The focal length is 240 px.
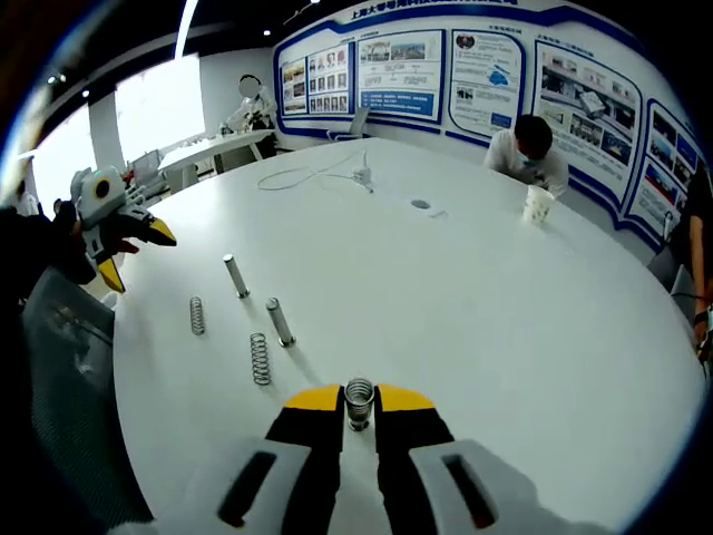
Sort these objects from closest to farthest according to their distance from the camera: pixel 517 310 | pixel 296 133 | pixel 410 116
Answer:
pixel 517 310 < pixel 410 116 < pixel 296 133

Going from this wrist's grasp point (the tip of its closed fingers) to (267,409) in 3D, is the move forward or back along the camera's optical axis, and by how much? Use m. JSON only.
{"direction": "forward", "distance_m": 0.039}

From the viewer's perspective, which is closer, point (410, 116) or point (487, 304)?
point (487, 304)

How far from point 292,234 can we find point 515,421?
0.387 m

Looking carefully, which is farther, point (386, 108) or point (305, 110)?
point (305, 110)

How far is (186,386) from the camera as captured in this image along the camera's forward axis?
0.167 metres

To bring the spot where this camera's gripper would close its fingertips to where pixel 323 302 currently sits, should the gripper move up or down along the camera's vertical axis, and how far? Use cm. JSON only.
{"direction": "up", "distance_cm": 3.1}

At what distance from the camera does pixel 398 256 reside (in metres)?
0.321

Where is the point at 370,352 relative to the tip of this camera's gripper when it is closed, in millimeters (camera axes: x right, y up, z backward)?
(5, -11, -86)

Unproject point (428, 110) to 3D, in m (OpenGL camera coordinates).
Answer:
(0.669, 1.625, -1.832)

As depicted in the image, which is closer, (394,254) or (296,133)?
(394,254)

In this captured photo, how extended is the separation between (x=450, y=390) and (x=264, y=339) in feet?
0.608

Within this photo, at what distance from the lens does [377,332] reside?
0.229 m

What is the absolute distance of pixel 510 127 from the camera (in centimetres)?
135.5

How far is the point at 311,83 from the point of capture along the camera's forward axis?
2.717 meters

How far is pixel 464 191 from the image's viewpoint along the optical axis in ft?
1.764

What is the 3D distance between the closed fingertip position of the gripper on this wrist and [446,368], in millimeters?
107

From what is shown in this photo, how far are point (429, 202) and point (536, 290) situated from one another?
28.6 cm

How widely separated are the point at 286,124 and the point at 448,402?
4.957 meters

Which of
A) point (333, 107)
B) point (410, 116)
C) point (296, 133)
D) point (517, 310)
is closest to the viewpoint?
point (517, 310)

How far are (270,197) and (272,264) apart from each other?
255 millimetres

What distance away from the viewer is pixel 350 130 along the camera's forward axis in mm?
2458

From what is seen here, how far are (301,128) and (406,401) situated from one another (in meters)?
4.453

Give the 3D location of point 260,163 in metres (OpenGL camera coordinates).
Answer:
(-0.378, 0.421, -0.752)

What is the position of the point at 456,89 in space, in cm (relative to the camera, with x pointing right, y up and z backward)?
(86.1, 167.3, -148.7)

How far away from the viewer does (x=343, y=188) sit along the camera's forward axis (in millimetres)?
509

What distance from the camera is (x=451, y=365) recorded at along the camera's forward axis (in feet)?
0.652
